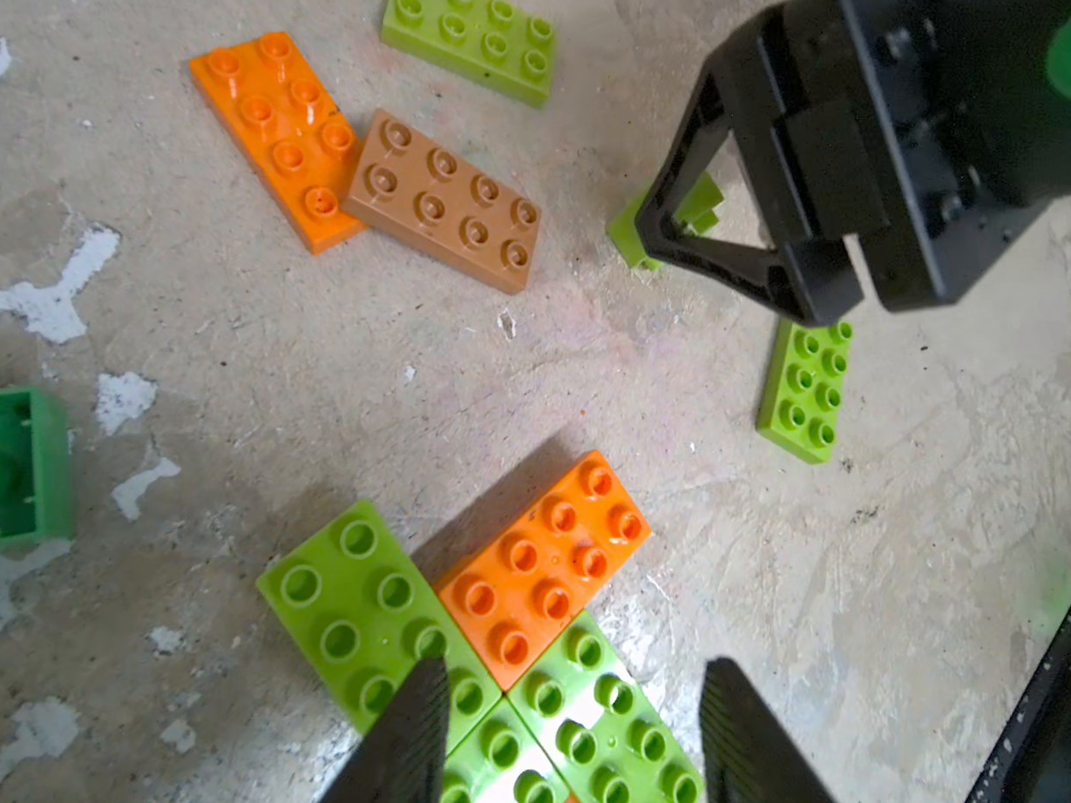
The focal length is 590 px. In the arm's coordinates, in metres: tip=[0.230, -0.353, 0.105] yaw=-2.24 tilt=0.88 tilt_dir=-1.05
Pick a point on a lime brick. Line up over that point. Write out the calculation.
Lime brick: pixel (347, 591)
Going straight down, the gripper lands at: (466, 646)
Error right in the image ≈ -0.033 m
Error up in the image ≈ 0.014 m
Image right, in the arm's axes = (cos(yaw), sin(yaw)) = (cos(-2.24), sin(-2.24)) = (-0.620, -0.784)
Image up, in the arm's axes = (-sin(yaw), cos(yaw)) = (0.784, -0.620)
Move = error right × image right + error up × image up = -0.033 × (-0.620, -0.784) + 0.014 × (0.784, -0.620) = (0.031, 0.017) m
Target = tip + move = (0.230, -0.353) + (0.031, 0.017) = (0.261, -0.336) m
Length of the move = √(0.031² + 0.017²) = 0.035 m
Lined up before moving (within 0.02 m)? 0.035 ≥ 0.02, so no
